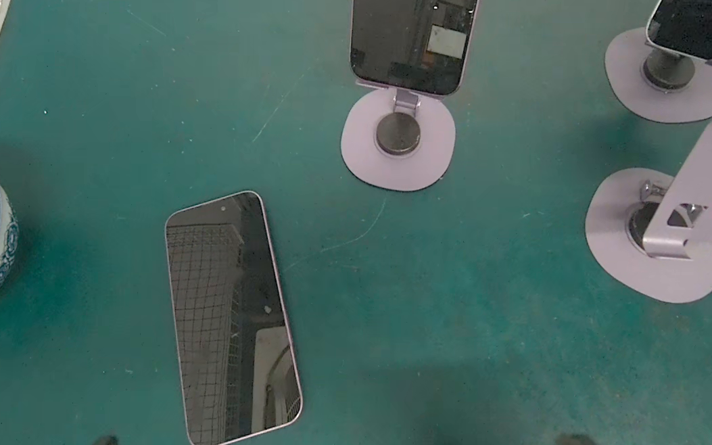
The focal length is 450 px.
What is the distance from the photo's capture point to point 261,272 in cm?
30.2

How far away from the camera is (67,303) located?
1.005 feet

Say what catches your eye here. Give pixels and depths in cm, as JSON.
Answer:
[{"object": "purple-edged phone", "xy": [232, 320], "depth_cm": 28.9}]

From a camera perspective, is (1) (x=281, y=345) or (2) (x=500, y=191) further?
(2) (x=500, y=191)

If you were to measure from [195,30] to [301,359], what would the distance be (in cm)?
27.8

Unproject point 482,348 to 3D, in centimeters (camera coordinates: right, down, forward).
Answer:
(7.6, 7.1, 28.0)

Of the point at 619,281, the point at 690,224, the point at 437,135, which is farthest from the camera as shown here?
the point at 437,135

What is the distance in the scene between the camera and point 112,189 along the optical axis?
0.337 metres

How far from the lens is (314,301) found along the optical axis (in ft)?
0.972

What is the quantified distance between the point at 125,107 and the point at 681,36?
395 millimetres

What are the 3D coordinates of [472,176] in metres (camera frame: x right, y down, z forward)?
(0.081, -0.031, 0.322)

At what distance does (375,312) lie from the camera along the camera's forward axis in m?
0.292

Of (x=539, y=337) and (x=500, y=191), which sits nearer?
(x=539, y=337)

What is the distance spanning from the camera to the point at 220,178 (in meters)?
0.334

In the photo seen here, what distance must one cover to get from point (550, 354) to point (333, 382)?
0.426ft

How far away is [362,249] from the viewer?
0.307 m

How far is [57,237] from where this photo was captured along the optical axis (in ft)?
1.068

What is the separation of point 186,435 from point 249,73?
25.3 cm
